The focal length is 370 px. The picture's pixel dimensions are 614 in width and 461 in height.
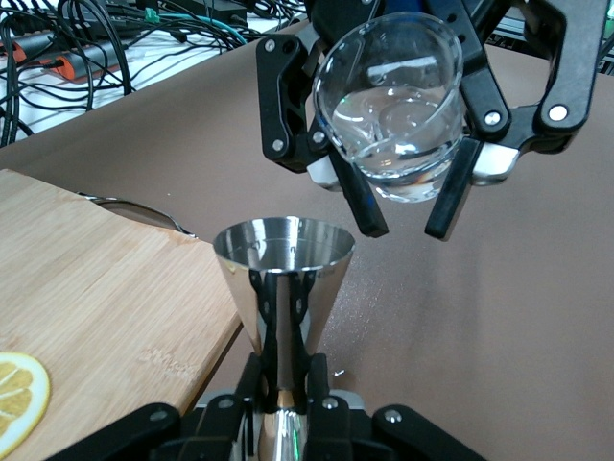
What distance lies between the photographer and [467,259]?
0.328 m

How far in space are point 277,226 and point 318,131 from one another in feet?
0.186

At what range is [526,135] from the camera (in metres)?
0.145

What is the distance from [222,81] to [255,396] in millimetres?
521

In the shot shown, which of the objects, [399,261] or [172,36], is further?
[172,36]

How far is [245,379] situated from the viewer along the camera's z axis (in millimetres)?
137

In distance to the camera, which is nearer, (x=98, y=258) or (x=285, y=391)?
(x=285, y=391)

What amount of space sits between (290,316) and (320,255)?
3.2 cm

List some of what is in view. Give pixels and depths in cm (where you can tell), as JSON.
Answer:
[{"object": "glass", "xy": [393, 107]}, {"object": "metal cup", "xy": [283, 260], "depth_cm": 14.1}]

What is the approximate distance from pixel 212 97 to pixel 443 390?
449 millimetres

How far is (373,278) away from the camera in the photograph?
295 mm

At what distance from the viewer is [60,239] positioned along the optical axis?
0.844ft

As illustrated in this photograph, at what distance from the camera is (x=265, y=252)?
141 millimetres

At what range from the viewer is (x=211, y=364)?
8.26 inches

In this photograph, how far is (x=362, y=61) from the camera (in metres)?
0.150

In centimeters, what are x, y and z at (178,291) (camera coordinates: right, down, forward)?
(-8.4, 3.6, 23.7)

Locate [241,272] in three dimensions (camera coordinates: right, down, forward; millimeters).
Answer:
(-20, 11, 110)

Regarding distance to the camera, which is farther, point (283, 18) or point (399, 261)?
point (283, 18)
